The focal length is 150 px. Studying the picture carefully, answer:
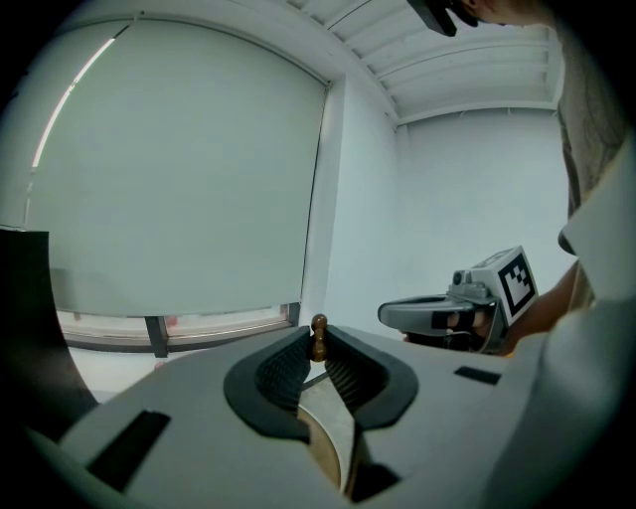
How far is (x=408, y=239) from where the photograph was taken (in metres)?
1.485

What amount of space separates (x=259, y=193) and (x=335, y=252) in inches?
19.24

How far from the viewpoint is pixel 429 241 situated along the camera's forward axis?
134.8 centimetres

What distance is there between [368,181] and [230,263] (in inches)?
35.92

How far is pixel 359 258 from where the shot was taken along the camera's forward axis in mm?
936

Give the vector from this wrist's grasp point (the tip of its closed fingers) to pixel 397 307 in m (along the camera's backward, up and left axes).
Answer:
(-0.045, -0.007, -0.082)

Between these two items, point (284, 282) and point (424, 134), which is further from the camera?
point (424, 134)

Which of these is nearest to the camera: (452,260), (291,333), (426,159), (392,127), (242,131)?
(291,333)

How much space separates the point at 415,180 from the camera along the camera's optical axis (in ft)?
4.614

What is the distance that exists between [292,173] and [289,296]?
69.9cm

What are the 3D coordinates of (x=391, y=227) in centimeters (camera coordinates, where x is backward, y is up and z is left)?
(-119.9, 23.9, -61.7)

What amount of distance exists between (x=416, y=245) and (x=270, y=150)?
1.562 meters

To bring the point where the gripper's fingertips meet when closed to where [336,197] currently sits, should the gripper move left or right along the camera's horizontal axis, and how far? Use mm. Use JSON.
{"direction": "right", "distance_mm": 92}

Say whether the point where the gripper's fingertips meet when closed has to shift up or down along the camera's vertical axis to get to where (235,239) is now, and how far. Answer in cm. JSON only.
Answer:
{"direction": "up", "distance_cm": 12.4}

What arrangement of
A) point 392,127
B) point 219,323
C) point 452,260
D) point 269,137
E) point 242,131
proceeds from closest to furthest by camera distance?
point 242,131, point 269,137, point 219,323, point 392,127, point 452,260

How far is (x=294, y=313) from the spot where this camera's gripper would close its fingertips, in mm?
1007

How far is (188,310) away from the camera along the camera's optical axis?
507 mm

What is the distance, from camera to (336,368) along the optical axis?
3.36 inches

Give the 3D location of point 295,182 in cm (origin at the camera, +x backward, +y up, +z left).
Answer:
(-76.0, 39.3, 12.4)

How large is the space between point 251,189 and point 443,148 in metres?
2.004

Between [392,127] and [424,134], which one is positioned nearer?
[392,127]

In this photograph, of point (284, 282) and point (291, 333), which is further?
point (284, 282)

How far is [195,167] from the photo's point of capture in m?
0.440

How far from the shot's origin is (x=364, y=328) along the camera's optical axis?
4.010ft

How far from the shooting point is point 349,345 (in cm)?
7.6

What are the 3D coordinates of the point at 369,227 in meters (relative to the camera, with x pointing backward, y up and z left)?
(-0.961, 0.186, -0.336)

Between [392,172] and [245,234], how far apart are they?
1205mm
